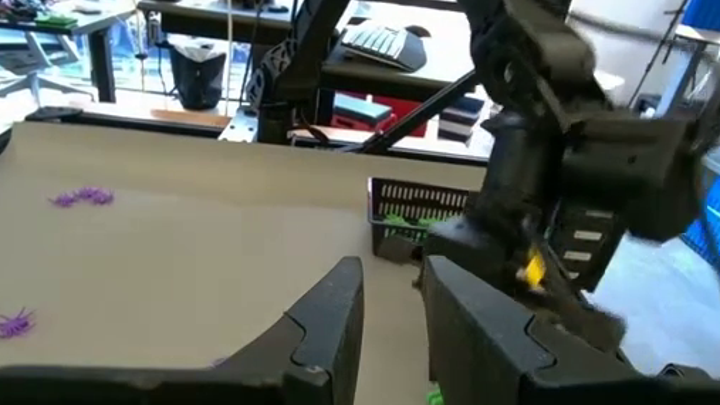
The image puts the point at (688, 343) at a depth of 1.710 m.
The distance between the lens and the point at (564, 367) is 0.059 m.
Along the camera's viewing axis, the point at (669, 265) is 2.178 m out.
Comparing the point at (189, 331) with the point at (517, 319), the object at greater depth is the point at (189, 331).
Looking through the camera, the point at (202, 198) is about 0.578 m away.
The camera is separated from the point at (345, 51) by 1.067 m.
